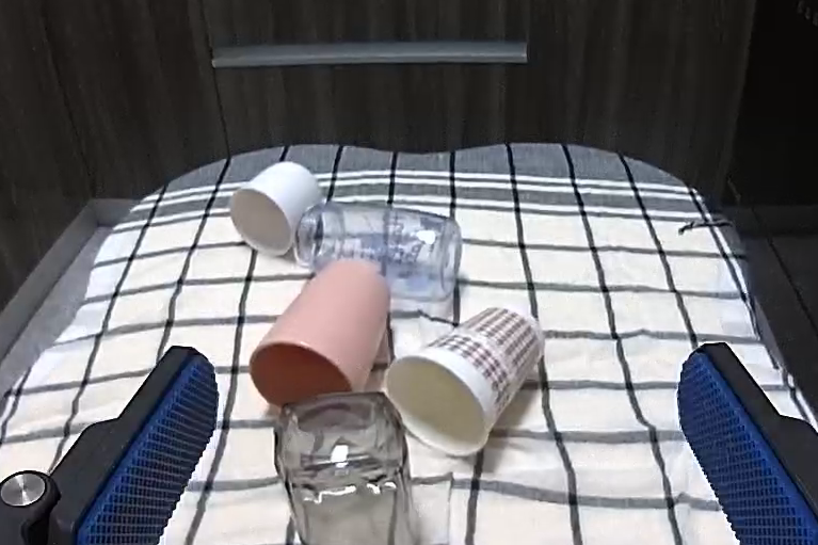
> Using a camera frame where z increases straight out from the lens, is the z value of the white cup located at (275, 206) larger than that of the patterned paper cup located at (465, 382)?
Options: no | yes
yes
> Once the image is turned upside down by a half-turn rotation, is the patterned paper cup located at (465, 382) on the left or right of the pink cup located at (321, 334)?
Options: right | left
left
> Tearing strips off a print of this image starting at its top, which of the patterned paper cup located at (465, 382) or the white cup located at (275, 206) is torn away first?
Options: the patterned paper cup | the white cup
the white cup
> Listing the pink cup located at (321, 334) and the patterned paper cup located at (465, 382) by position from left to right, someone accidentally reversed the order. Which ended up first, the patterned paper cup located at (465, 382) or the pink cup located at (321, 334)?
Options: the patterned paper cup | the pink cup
the patterned paper cup
